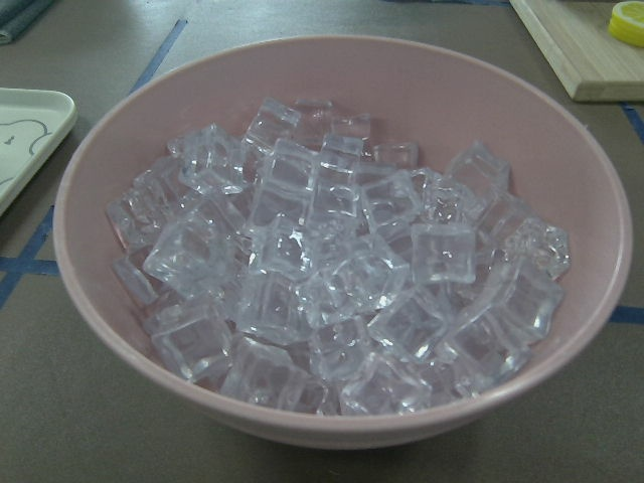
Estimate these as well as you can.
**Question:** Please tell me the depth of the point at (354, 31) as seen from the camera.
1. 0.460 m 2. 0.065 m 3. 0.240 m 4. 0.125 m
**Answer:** 1

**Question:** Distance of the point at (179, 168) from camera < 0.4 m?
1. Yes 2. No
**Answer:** 1

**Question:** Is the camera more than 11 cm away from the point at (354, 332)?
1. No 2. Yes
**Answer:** 2

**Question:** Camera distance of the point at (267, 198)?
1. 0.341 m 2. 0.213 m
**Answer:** 2

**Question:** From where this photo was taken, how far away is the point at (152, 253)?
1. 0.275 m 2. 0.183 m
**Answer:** 2

